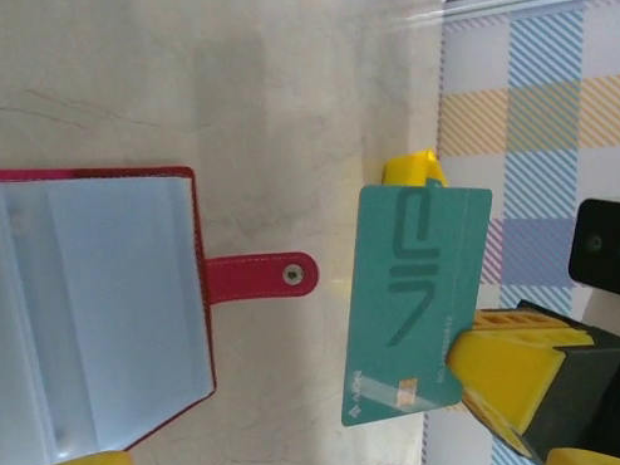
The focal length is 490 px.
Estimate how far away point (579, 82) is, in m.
0.627
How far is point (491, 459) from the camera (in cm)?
65.9
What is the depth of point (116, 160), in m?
0.181
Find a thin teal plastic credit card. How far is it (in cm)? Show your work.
Location: (414, 300)
Endpoints: (406, 414), (426, 184)
Apparent size = √((426 − 406)² + (414 − 184)²) = 231 px
True size ≈ 8.5 cm
Distance = focal length × true size ÷ apparent size = 490 × 8.5 ÷ 231 = 18.0 cm
